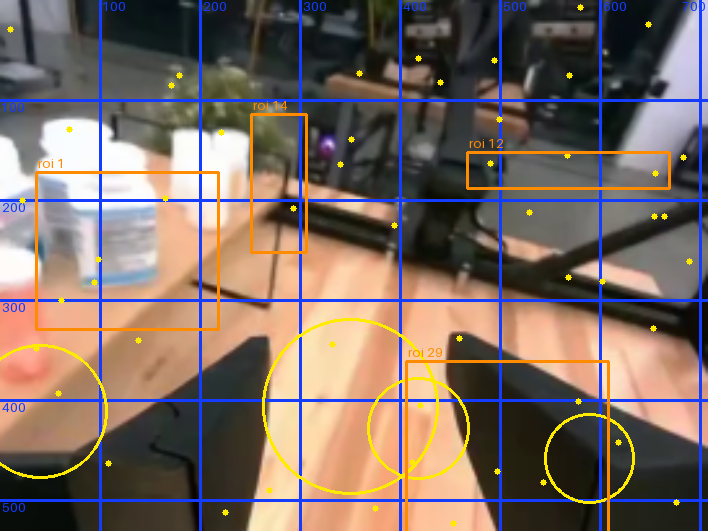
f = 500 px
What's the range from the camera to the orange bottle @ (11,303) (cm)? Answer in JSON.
{"result_cm": 20.5}
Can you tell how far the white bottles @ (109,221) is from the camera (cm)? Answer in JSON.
{"result_cm": 28.0}
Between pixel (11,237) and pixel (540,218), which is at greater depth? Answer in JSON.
{"result": "pixel (540,218)"}
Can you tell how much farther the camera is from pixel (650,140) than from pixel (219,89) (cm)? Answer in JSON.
{"result_cm": 416.8}
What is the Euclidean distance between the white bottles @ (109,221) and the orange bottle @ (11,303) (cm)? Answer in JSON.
{"result_cm": 8.7}
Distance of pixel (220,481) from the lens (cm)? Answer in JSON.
{"result_cm": 6.8}
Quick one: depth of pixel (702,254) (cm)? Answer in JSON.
{"result_cm": 334.6}
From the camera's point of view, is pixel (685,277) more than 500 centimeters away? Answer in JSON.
{"result": false}
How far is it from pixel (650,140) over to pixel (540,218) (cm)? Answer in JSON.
{"result_cm": 212.7}
